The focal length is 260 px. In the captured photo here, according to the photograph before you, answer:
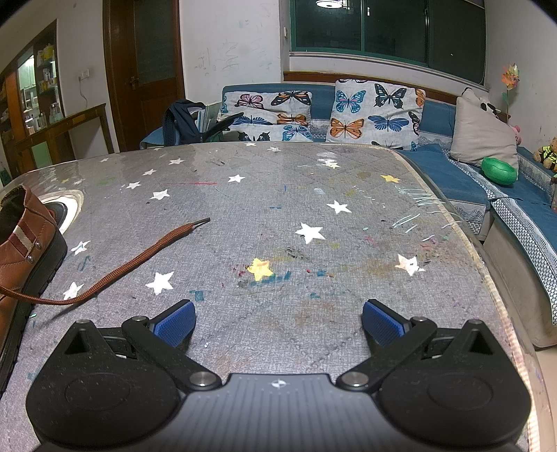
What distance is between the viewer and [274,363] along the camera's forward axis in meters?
0.126

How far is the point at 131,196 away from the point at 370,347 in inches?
12.41

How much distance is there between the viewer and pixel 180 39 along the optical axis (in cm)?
142.8

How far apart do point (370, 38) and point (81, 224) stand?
8.646 ft

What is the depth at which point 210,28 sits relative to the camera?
136.9cm

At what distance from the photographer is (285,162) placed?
35.3 cm

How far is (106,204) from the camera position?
27.9cm

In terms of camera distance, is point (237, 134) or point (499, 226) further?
point (237, 134)

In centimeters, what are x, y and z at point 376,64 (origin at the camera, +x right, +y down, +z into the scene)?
(86.2, -155.8, 177.1)

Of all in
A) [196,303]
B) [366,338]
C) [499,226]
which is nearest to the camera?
[366,338]

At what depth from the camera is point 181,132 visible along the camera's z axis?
42.76 inches

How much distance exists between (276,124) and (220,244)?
1.454 metres

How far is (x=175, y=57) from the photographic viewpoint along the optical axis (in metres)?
1.528

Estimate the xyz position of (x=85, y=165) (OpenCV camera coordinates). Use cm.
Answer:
(-44.2, -17.2, 44.8)

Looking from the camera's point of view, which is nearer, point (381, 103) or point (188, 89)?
point (381, 103)

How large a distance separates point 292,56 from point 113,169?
2.128m

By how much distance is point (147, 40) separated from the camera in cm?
162.1
